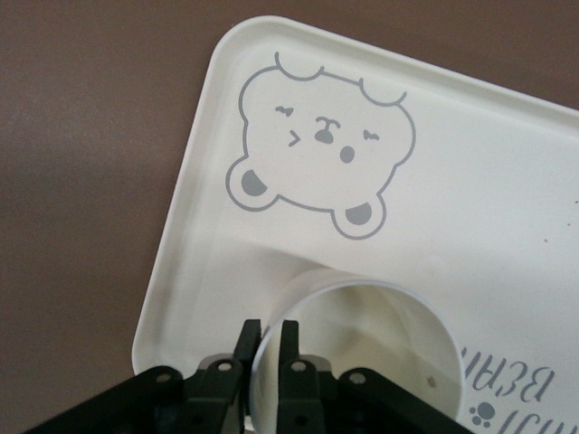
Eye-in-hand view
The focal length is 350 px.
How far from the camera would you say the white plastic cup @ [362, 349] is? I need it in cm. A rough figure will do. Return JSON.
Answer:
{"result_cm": 20}
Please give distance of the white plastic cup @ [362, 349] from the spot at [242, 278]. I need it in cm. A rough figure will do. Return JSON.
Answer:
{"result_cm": 8}
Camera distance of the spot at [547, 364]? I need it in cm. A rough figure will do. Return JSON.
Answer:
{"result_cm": 21}
